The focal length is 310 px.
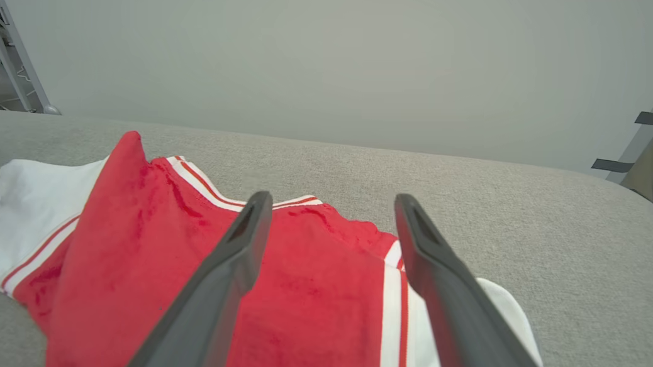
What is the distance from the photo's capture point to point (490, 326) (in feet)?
0.208

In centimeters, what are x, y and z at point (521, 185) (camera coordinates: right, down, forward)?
(20.5, 0.2, 32.6)

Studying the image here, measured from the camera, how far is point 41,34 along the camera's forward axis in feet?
1.906

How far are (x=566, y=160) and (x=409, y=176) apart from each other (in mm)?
389

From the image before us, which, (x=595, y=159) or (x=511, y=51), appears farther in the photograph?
(x=595, y=159)

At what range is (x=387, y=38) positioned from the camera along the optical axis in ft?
1.534

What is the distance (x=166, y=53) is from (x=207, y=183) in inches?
16.75

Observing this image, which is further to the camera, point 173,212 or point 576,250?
point 576,250

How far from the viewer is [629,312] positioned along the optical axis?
205mm

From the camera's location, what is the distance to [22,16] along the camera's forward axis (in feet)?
1.848

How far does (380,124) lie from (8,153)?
0.500 meters

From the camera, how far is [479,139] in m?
0.536

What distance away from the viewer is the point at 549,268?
0.231 m

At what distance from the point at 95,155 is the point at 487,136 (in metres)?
0.561

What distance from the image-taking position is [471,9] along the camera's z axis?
42.3 centimetres

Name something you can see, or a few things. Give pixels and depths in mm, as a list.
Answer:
- plain pale wall [323, 42]: 489 mm

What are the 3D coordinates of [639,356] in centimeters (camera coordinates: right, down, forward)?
(18.7, 10.4, 18.1)

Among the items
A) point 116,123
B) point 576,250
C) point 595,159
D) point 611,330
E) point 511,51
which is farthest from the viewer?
point 595,159
